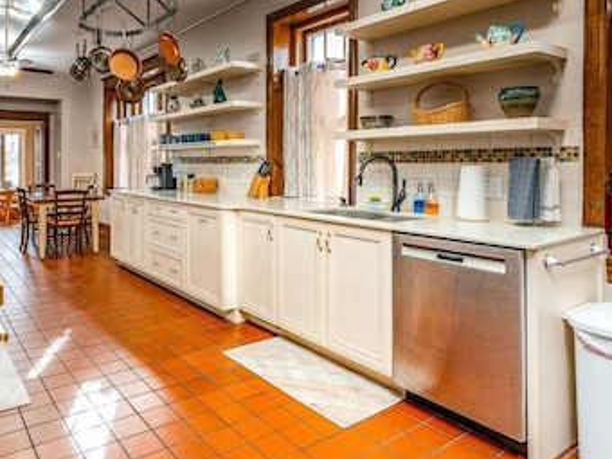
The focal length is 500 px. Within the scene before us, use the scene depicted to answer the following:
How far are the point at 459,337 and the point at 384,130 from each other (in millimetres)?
1265

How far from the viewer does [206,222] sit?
370 cm

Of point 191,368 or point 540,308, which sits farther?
point 191,368

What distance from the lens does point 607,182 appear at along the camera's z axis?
8.25 feet

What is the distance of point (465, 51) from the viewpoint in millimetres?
2917

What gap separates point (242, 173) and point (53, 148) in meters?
5.49

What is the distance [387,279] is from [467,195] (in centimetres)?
67

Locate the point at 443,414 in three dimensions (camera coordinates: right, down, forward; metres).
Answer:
(0.59, 0.82, 2.55)

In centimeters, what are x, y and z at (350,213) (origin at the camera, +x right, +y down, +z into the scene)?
(25, -12, 322)

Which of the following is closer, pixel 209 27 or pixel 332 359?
pixel 332 359

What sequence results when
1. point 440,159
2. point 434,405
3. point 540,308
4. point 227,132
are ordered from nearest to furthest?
1. point 540,308
2. point 434,405
3. point 440,159
4. point 227,132

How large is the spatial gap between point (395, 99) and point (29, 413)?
8.88 ft

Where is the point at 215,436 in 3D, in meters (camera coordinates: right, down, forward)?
(-0.40, 0.86, 2.19)

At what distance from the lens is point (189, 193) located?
16.0 feet

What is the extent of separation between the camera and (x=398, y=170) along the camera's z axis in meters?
3.31

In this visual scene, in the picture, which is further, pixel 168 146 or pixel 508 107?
pixel 168 146

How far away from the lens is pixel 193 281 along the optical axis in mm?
3861

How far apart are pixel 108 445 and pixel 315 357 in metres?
1.33

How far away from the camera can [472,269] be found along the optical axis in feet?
7.30

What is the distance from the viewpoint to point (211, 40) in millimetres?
4767

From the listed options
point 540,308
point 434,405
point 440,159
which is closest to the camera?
point 540,308

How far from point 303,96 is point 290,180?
694 millimetres

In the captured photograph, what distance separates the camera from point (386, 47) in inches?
129
